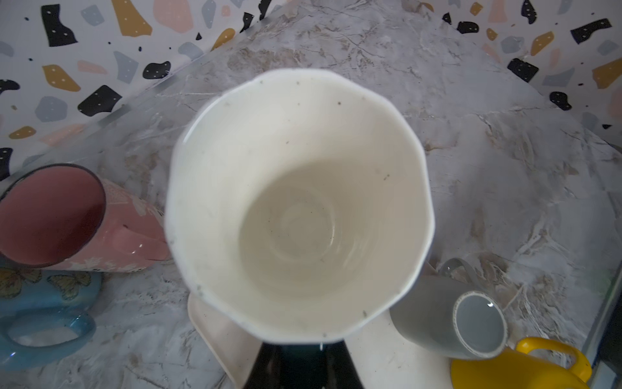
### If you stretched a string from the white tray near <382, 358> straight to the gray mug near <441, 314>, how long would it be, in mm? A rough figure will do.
114

